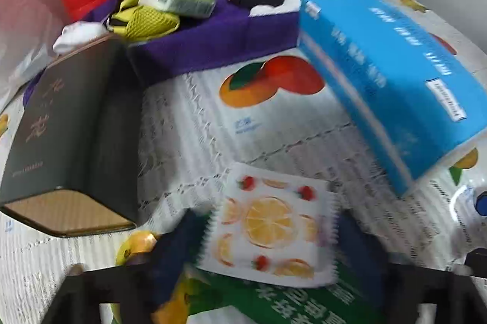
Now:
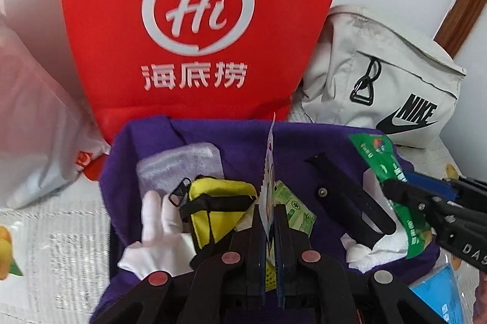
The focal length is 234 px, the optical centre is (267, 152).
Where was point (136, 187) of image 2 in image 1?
hidden
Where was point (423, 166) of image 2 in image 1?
out of view
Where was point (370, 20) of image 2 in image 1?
out of view
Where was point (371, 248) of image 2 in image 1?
[276, 7]
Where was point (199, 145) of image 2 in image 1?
hidden
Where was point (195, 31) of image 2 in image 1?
out of view
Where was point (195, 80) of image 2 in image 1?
out of view
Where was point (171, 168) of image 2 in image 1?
hidden
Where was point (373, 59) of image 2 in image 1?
out of view
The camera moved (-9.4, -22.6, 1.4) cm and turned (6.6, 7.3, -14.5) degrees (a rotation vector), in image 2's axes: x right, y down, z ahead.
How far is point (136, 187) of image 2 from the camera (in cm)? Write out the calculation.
In image 1: hidden, so can't triangulate
Depth ≈ 19.7 cm
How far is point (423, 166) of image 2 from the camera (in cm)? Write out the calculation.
In image 1: out of view, so can't triangulate
Depth ≈ 35.6 cm
